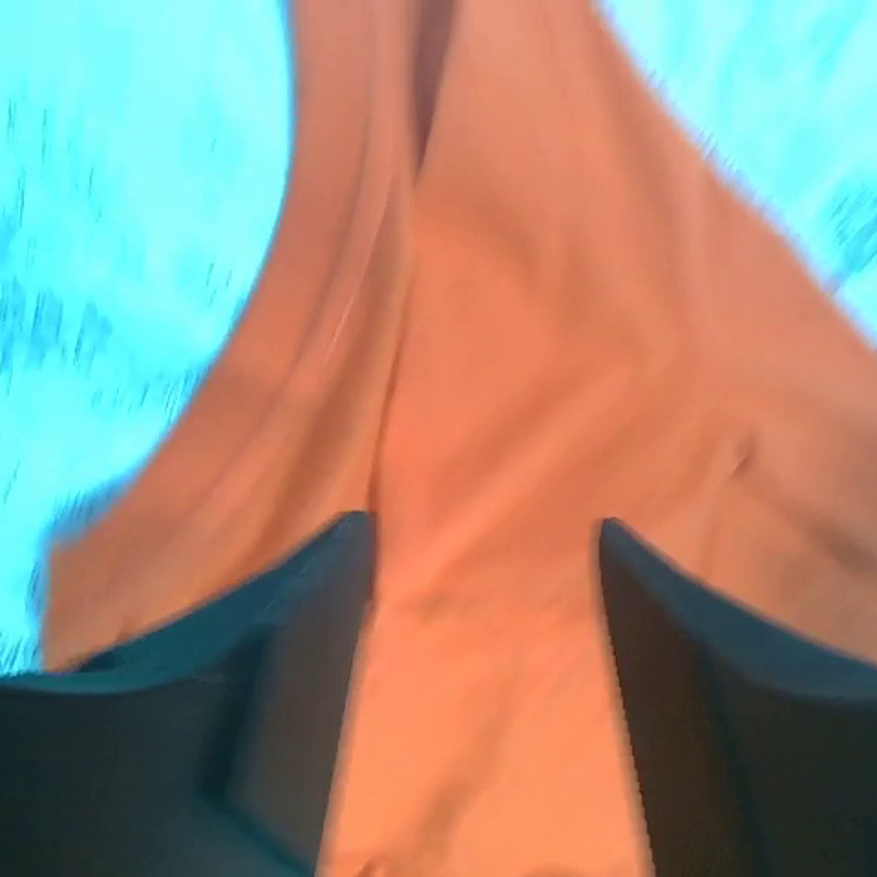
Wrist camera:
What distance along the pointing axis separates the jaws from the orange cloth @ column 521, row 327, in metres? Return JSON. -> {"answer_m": 0.108}
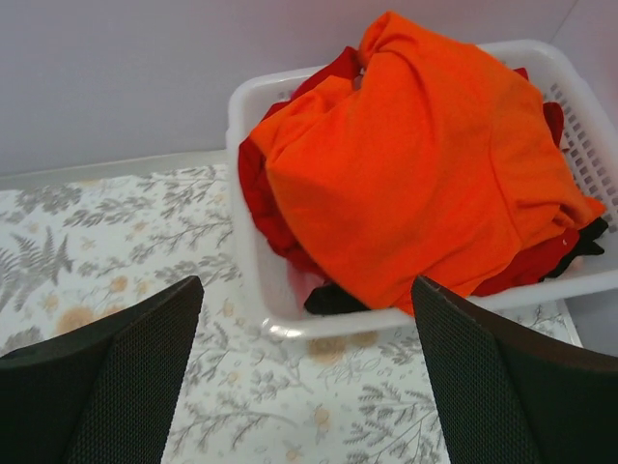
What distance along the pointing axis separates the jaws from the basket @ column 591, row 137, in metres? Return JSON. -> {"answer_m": 0.214}
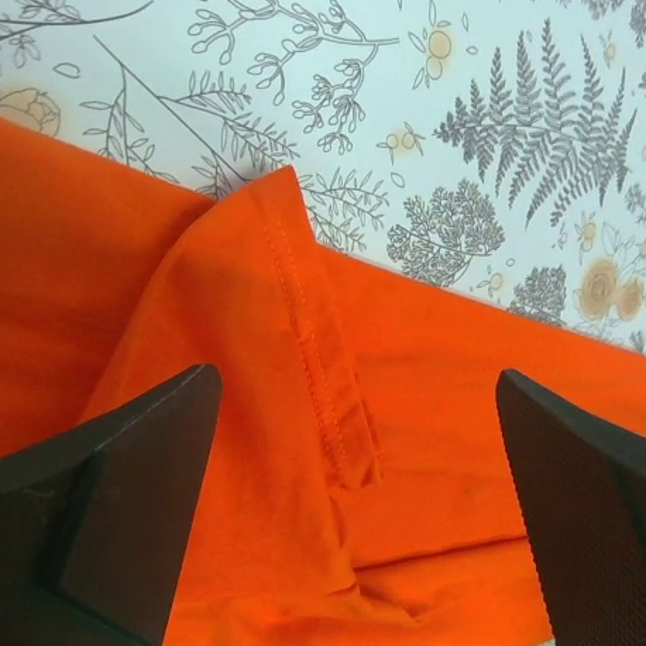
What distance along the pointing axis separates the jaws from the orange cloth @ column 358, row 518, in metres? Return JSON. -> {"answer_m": 0.015}
